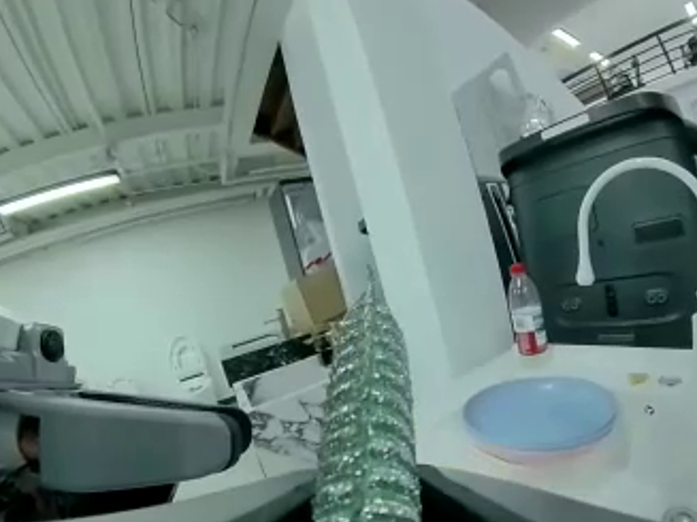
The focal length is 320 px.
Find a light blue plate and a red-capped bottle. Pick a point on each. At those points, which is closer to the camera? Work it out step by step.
Light blue plate: pixel (542, 414), depth ≈ 50.8 cm
Red-capped bottle: pixel (527, 310), depth ≈ 62.5 cm
Comparison: 50.8 < 62.5
Closer to the camera: light blue plate
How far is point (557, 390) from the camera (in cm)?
54.2
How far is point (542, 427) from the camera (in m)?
0.472
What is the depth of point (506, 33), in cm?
241.3
